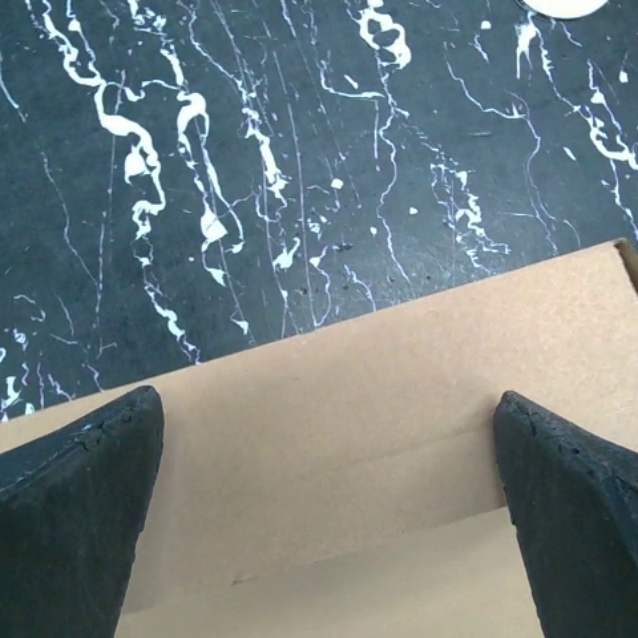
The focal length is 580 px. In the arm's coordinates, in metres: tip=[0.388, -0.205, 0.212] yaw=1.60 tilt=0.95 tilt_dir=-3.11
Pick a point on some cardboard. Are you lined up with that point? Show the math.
Cardboard: at (328, 484)
Spot straight below the gripper: (327, 391)
Error right in the picture ≈ 0.000 m
Error up in the picture ≈ -0.024 m
Picture right, in the arm's axes = (cos(yaw), sin(yaw)) = (cos(1.60), sin(1.60)) = (-0.029, 1.000)
Picture up, in the arm's axes = (-sin(yaw), cos(yaw)) = (-1.000, -0.029)
Move = error right × picture right + error up × picture up = 0.000 × (-0.029, 1.000) + (-0.024) × (-1.000, -0.029) = (0.024, 0.001) m
Goal = tip + move = (0.388, -0.205) + (0.024, 0.001) = (0.412, -0.204) m
Length of the move = √(0.024² + 0.001²) = 0.024 m
Lined up (within 0.02 m)? 0.024 ≥ 0.02, so no
